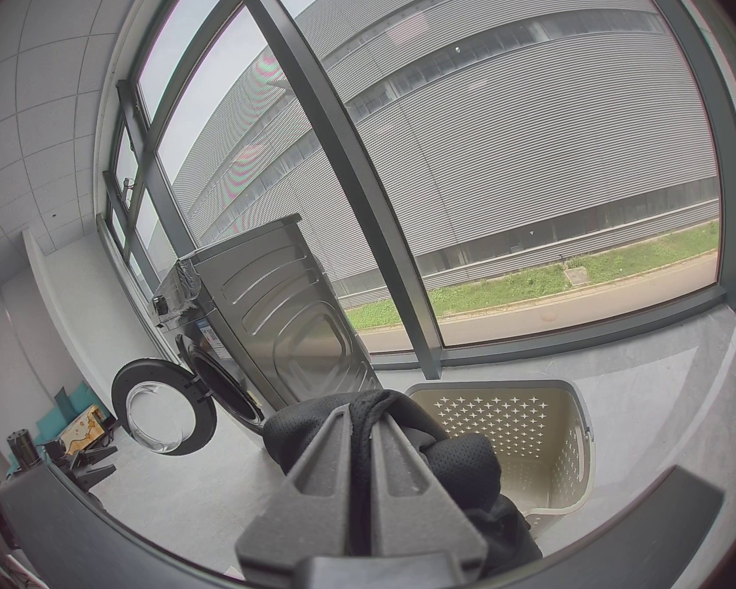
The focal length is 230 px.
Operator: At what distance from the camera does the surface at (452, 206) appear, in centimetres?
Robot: Approximately 71.2 cm.
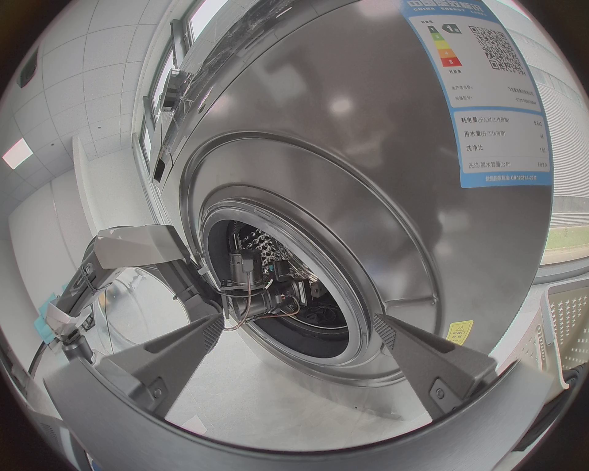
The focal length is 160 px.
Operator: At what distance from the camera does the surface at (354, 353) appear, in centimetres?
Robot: Approximately 17.0 cm.
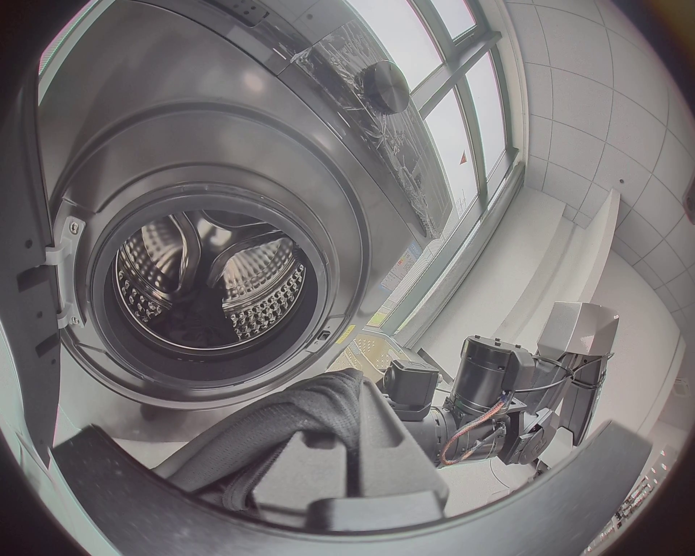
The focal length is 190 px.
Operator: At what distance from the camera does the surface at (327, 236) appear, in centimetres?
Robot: Approximately 23.6 cm.
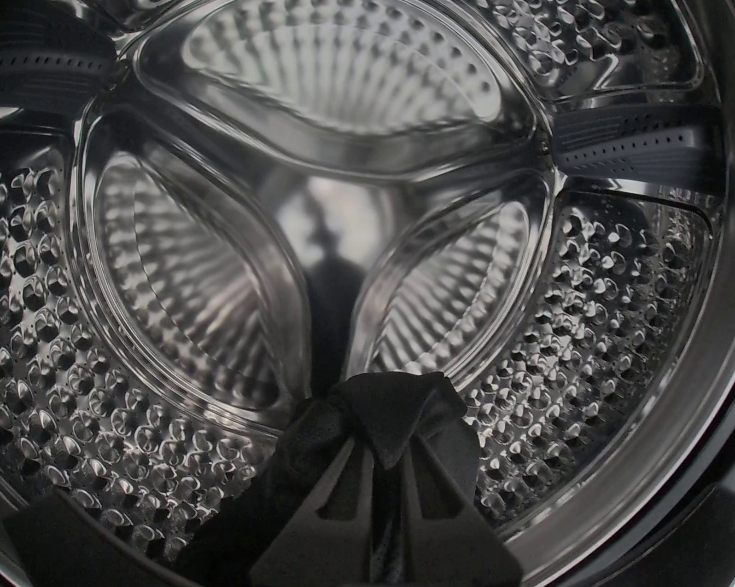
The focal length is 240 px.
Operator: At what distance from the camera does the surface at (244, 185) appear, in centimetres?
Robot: Approximately 15.1 cm.
